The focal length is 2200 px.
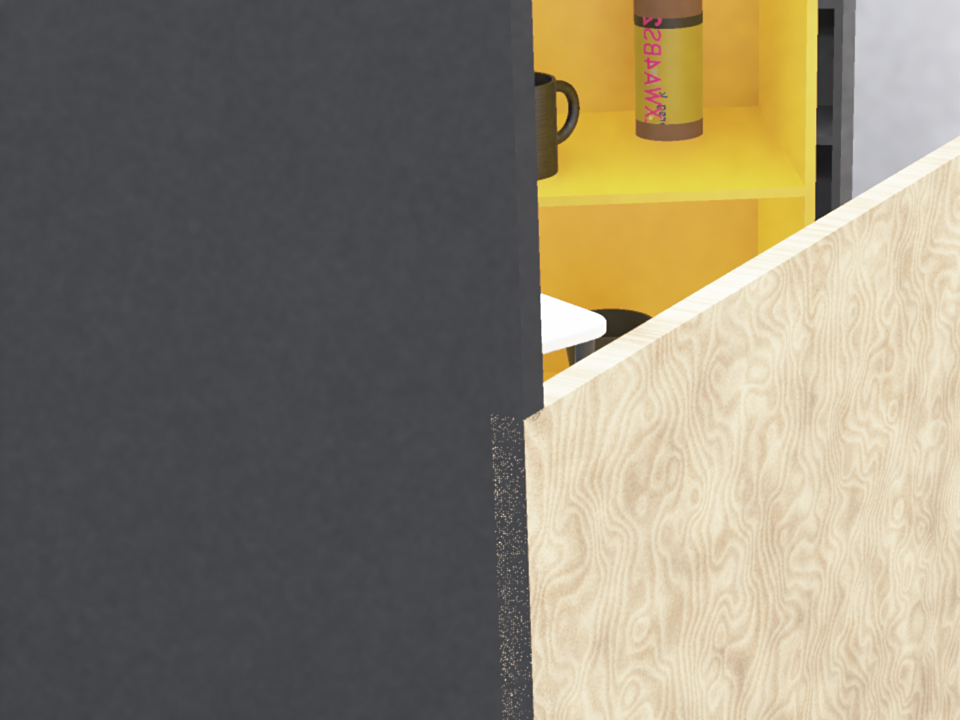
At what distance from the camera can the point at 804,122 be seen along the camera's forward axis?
1719 mm

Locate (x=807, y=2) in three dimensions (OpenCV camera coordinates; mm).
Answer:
(251, -274, 1681)

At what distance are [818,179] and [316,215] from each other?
273.7 centimetres

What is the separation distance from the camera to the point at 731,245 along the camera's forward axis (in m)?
2.04

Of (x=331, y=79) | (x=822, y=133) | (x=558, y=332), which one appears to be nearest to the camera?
(x=331, y=79)

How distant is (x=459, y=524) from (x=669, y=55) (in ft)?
2.60

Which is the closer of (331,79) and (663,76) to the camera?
(331,79)

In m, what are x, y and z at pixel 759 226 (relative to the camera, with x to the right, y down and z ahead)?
(0.258, -0.123, 2.025)

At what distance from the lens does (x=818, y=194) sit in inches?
149.99

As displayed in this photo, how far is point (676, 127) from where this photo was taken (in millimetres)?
1882

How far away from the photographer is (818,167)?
3.79 meters

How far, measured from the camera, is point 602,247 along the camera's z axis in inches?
80.37

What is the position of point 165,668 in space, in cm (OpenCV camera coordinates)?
(-19.1, 18.7, 133.1)

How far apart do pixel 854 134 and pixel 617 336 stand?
2573mm

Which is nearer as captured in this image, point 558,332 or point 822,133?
point 558,332

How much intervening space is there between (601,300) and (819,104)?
1802 mm

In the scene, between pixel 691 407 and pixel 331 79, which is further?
pixel 691 407

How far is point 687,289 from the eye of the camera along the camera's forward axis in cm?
205.6

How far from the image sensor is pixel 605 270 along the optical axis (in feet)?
6.72

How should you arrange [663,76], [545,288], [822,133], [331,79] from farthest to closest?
1. [822,133]
2. [545,288]
3. [663,76]
4. [331,79]

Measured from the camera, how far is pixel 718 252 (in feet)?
6.71

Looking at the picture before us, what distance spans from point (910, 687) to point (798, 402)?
0.37 meters

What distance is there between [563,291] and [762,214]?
0.20m
